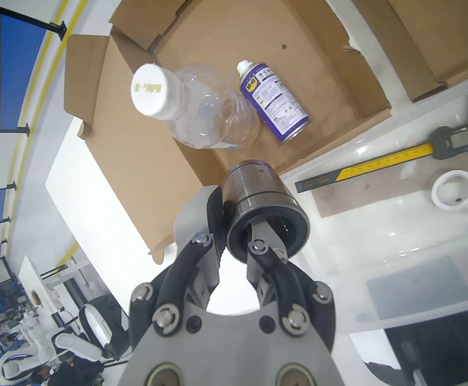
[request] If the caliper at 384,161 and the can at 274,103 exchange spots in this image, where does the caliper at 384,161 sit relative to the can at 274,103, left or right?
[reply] left
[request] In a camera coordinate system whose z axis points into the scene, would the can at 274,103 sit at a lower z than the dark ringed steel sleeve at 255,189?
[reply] no
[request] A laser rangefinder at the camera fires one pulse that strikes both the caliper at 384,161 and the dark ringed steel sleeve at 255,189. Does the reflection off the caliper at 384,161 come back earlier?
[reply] no
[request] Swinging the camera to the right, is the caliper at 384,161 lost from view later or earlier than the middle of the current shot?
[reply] later
